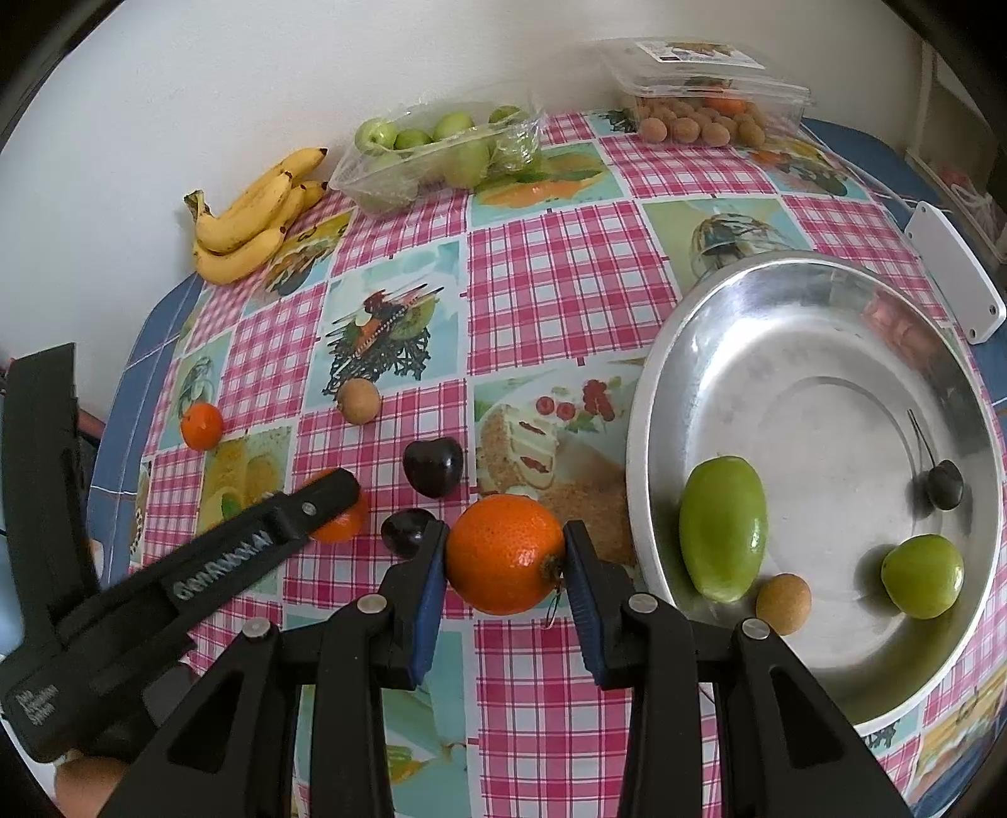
Would a robot that believes the small brown fruit @ (785, 598) is further right than the dark fruit @ (432, 464) in this view be mistaken?
No.

Of the dark fruit @ (432, 464) and the green oval fruit @ (722, 515), how many sit further right in the photo than the green oval fruit @ (722, 515): none or one?
None.

